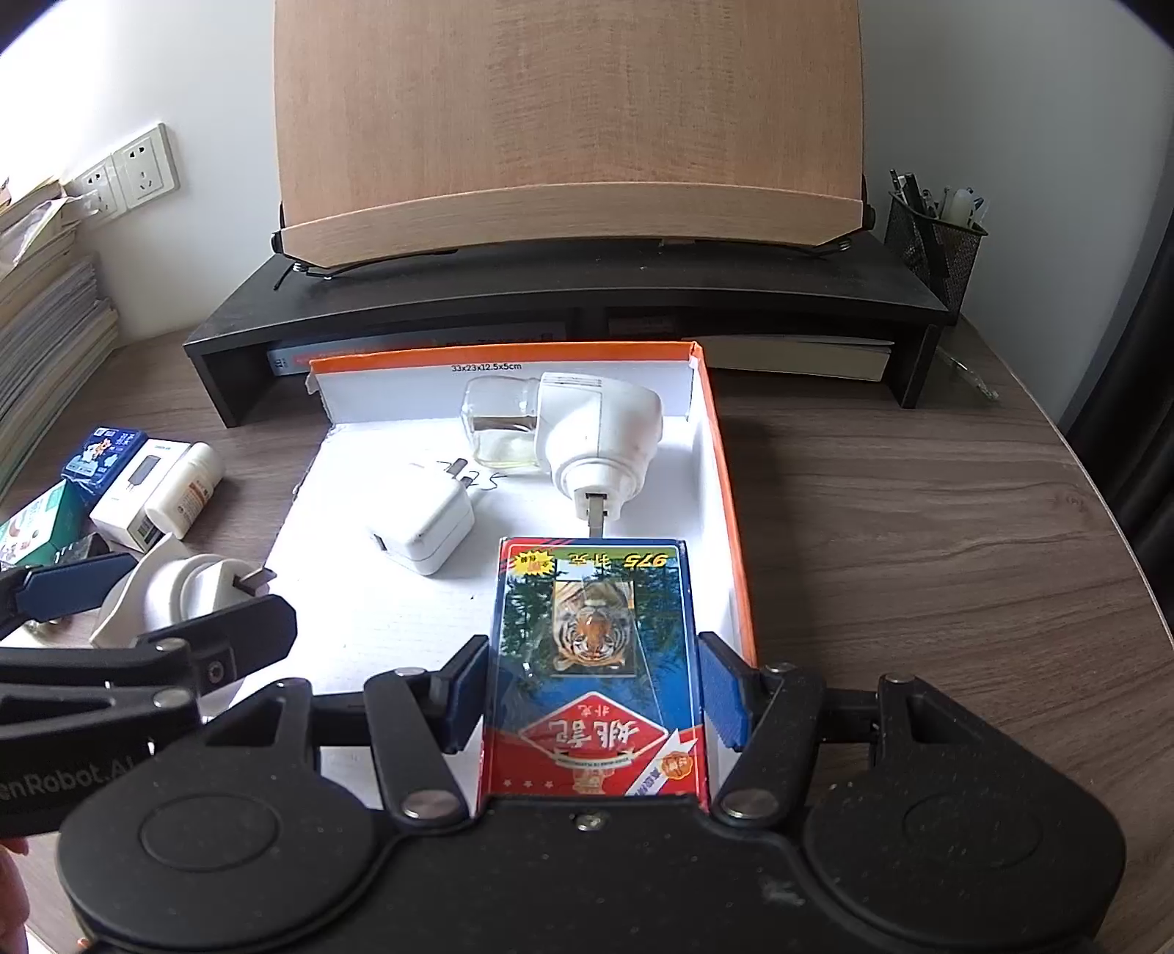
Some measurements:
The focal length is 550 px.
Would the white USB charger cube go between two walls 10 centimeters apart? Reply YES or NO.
YES.
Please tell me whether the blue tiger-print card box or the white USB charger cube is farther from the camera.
Looks like the white USB charger cube.
